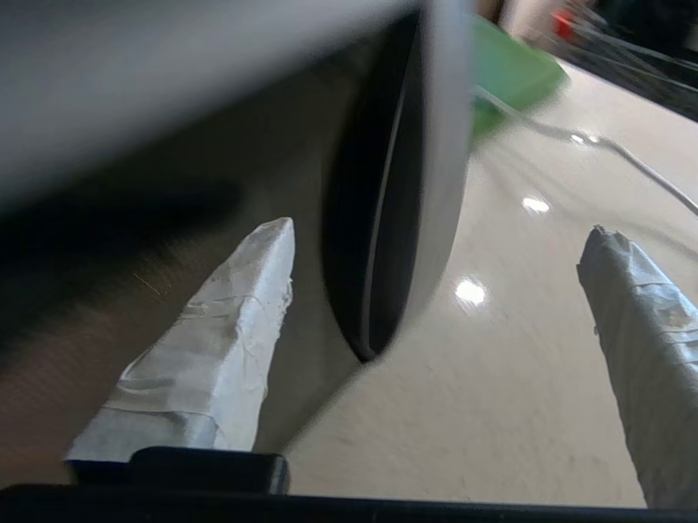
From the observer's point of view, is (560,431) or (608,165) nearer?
(560,431)

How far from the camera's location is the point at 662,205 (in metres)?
0.495

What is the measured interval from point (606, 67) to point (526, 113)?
1.963 ft

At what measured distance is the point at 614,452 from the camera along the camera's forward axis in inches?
12.86

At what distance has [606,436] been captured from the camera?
33.4 centimetres

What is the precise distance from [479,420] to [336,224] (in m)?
0.229

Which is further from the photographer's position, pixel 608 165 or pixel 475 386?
pixel 608 165

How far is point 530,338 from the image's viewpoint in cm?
38.6

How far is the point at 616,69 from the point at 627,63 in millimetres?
24

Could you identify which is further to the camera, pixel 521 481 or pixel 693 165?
pixel 693 165

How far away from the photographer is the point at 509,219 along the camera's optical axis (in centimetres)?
47.6

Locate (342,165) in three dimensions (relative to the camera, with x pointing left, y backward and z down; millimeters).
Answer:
(2, -170, -35)

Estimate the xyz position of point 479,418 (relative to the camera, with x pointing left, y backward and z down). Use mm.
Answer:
(-98, -343, 117)

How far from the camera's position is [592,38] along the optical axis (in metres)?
1.004

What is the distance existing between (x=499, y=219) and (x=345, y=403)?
0.251 metres

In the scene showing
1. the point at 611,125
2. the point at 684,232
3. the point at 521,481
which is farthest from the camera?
the point at 611,125

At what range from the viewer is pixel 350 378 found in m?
0.352

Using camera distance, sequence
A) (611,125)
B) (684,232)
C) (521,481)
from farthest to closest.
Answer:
(611,125)
(684,232)
(521,481)

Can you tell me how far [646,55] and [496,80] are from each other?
591 millimetres

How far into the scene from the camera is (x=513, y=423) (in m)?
0.340

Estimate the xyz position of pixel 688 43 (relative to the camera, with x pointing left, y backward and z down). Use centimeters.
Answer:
(-68.3, -87.7, -44.1)

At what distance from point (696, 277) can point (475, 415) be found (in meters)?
0.285

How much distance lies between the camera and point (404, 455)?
1.071 ft
